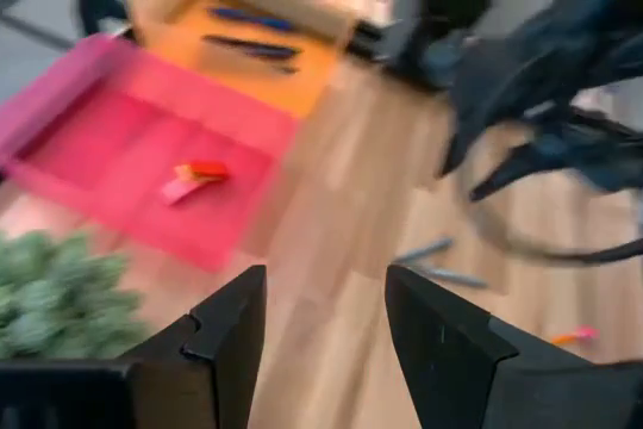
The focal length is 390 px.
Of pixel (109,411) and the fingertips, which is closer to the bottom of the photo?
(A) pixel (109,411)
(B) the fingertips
A
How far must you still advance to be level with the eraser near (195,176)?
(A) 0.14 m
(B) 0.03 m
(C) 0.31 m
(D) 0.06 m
C
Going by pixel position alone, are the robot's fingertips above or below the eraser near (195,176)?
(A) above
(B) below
B
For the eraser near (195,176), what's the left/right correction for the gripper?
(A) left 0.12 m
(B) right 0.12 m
A
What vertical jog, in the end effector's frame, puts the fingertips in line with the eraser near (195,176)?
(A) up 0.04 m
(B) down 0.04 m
B
